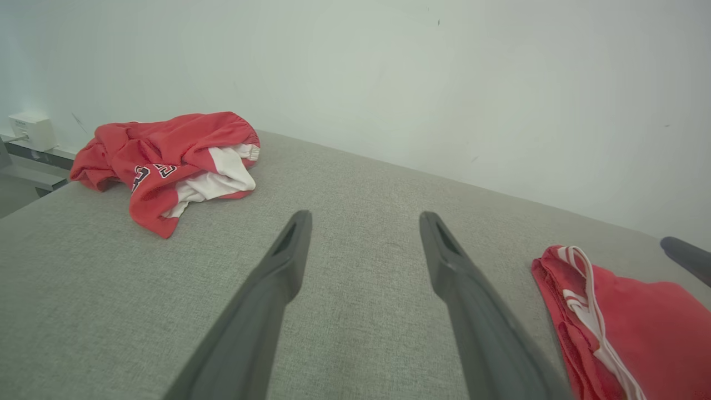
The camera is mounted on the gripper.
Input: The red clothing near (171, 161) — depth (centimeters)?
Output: Roughly 27.0 centimeters from the viewpoint.
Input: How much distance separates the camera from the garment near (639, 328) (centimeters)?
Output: About 22.6 centimeters from the camera.
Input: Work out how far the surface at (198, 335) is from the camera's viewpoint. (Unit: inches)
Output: Roughly 7.0 inches.
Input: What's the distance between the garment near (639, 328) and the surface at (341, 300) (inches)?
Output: The distance is about 10.4 inches.
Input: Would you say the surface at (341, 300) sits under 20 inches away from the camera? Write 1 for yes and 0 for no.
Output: 1
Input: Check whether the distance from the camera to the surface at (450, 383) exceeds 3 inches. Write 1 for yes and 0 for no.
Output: 1
